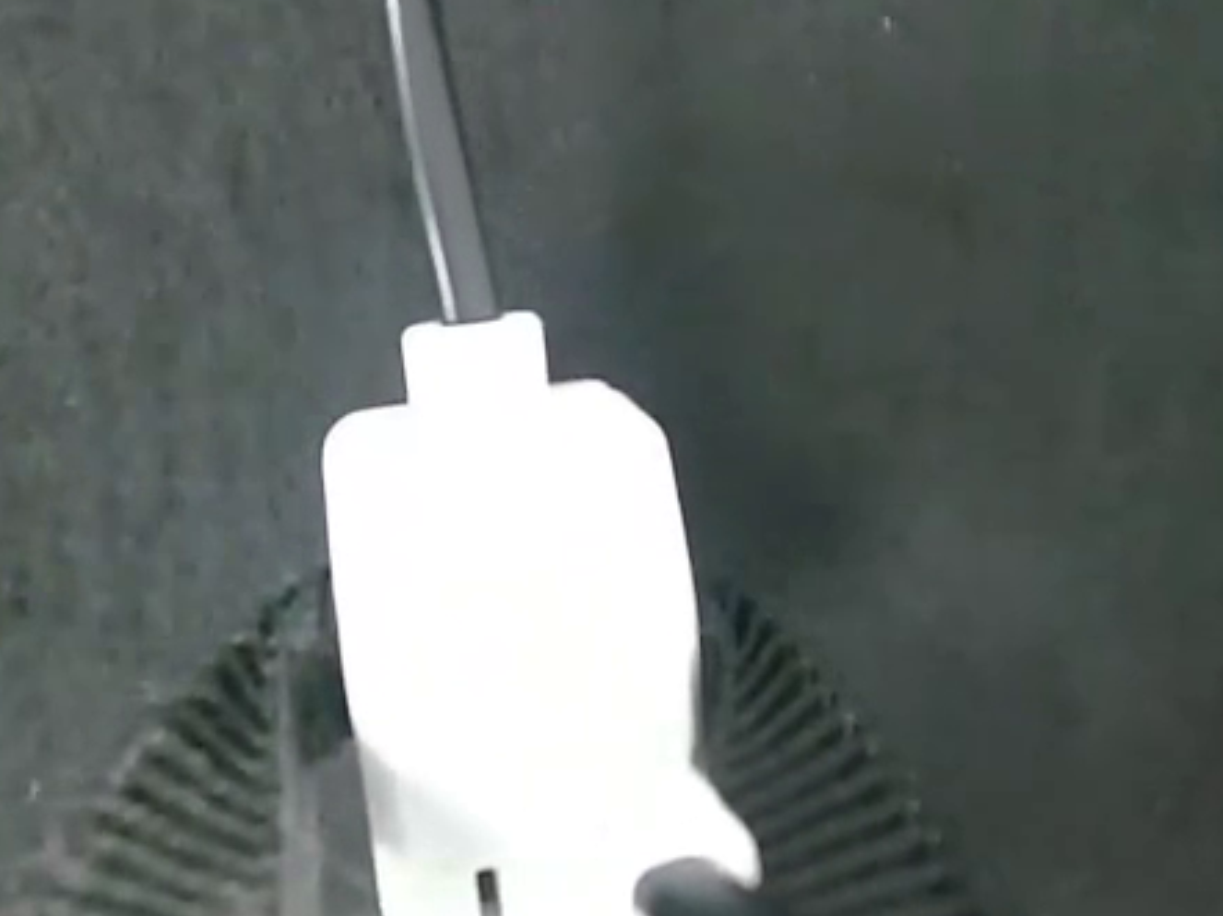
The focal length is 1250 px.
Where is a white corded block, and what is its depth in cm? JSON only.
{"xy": [516, 599], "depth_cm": 10.3}
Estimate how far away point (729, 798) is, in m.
0.099
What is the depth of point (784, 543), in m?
0.153
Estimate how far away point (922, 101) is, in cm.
14.1
